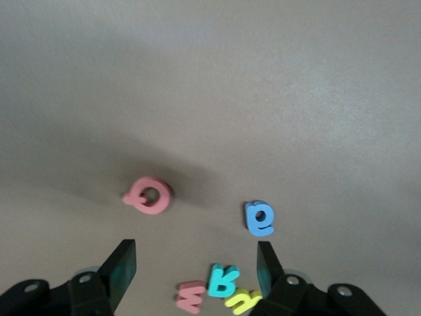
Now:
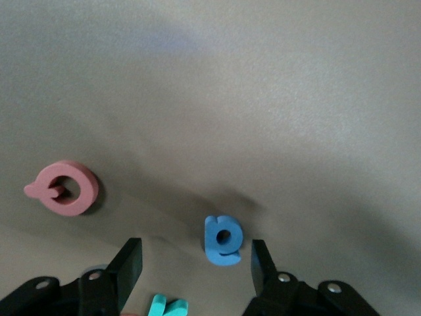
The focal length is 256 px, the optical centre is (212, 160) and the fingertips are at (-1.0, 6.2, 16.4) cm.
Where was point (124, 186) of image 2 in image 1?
[187, 189]
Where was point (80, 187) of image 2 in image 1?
[160, 194]
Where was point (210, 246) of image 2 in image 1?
[251, 223]
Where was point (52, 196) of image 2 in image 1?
[142, 202]
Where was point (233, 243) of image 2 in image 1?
[267, 219]
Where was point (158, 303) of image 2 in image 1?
[217, 270]
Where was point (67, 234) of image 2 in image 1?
[152, 227]
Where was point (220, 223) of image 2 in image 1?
[257, 206]
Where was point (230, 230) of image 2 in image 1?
[264, 210]
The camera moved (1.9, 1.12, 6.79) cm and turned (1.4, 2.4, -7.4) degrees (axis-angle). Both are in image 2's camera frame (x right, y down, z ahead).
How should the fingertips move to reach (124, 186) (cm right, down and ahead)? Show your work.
Same point in image 1: (187, 189)
Lens distortion: small
Corrected for the turn = (187, 189) rotated by (-1.4, -2.4, 7.4) degrees = (172, 191)
Disparity in x = 172 - 124 = 48 px
Pixels from centre = 172 - 212 = -40 px
Depth = (focal length × move right - pixels from centre × move ahead) / disparity = (256 × 1.9 - (-40) × 6.79) / 48 = (486.4 - (-271.6)) / 48 = 758 / 48 = 15.8 cm
Right of the camera = (x - centre x) × depth / focal length = (124 - 212) × 15.8 / 256 = -5.4 cm
Down from the camera = (y - centre y) × depth / focal length = (186 - 160) × 15.8 / 256 = 1.6 cm
Offset = (right, down, depth) - fingertips = (-5.4, 1.6, 15.8) - (-1.0, 6.2, 16.4) = (-4.4, -4.6, -0.6) cm
Would closing now pinch that exact spot? no
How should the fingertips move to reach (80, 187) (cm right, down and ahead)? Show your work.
Same point in image 1: (160, 194)
Lens distortion: small
Corrected for the turn = (160, 194) rotated by (-1.4, -2.4, 7.4) degrees = (144, 193)
Disparity in x = 144 - 80 = 64 px
Pixels from centre = 144 - 212 = -68 px
Depth = (focal length × move right - pixels from centre × move ahead) / disparity = (256 × 1.9 - (-68) × 6.79) / 64 = (486.4 - (-461.72)) / 64 = 948.12 / 64 = 14.8 cm
Right of the camera = (x - centre x) × depth / focal length = (80 - 212) × 14.8 / 256 = -7.6 cm
Down from the camera = (y - centre y) × depth / focal length = (187 - 160) × 14.8 / 256 = 1.6 cm
Offset = (right, down, depth) - fingertips = (-7.6, 1.6, 14.8) - (-1.0, 6.2, 16.4) = (-6.6, -4.6, -1.6) cm
Would closing now pinch that exact spot? no
